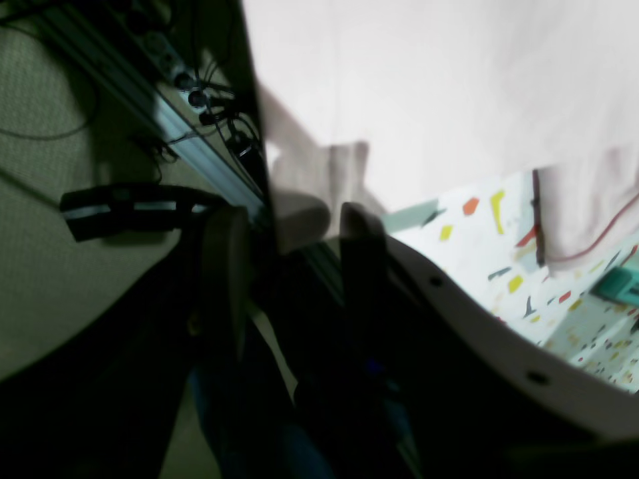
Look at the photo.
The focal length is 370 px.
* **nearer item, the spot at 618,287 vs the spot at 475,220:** the spot at 475,220
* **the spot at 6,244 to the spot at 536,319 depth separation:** 44 centimeters
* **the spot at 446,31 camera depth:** 11 centimeters
